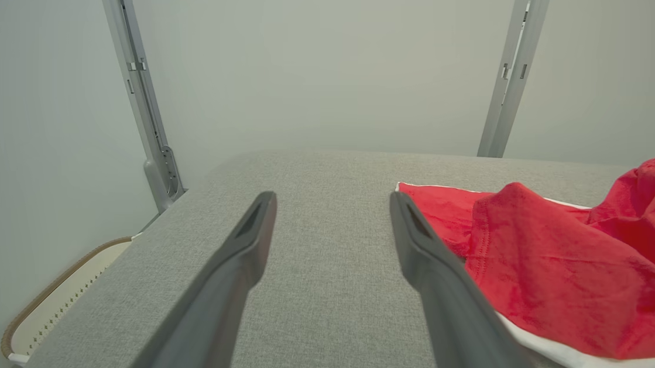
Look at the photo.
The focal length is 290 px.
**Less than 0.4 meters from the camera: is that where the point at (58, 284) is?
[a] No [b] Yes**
[a]

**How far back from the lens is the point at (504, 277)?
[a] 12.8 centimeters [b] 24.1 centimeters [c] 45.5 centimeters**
[b]

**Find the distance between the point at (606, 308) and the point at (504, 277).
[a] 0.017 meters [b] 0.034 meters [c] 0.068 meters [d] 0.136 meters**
[c]

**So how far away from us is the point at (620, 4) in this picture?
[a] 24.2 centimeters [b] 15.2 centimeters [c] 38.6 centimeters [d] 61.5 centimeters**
[d]

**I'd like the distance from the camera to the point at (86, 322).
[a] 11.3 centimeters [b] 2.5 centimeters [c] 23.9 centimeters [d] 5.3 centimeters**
[c]

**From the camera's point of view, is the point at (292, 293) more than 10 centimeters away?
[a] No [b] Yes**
[b]

